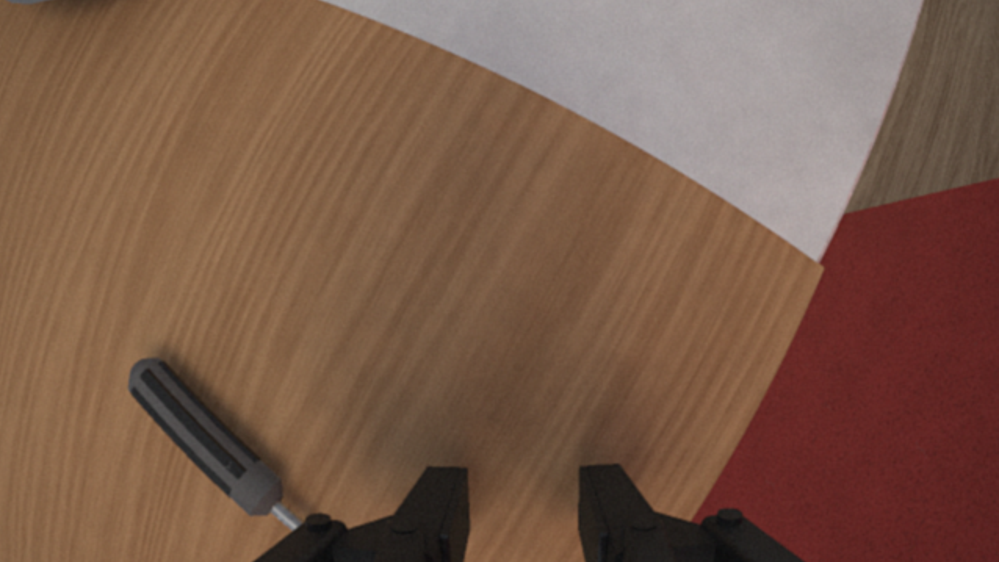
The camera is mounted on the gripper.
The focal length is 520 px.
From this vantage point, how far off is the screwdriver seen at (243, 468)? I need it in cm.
Its depth is about 10.6 centimeters.
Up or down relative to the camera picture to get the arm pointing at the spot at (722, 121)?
Go up to aim at the spot at (722, 121).
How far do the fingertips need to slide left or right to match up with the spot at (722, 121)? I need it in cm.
Probably 4.9 centimeters to the right.
